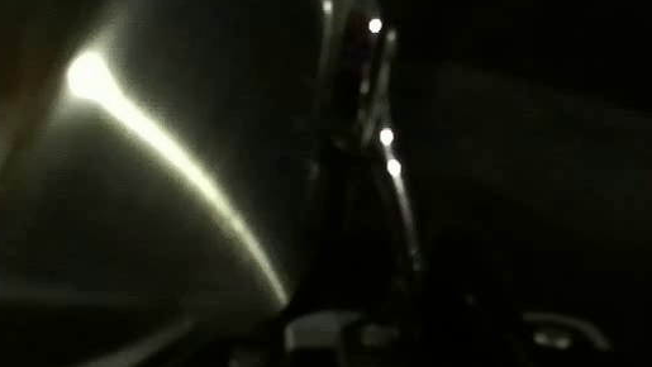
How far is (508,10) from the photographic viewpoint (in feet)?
1.331

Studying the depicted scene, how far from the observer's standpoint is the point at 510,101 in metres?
0.371

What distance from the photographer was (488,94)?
375 mm

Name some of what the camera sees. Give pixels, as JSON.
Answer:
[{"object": "shiny knob", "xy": [361, 81]}]

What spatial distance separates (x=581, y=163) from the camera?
0.347 meters

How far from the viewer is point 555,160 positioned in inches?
13.84

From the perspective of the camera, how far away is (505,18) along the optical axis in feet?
1.330
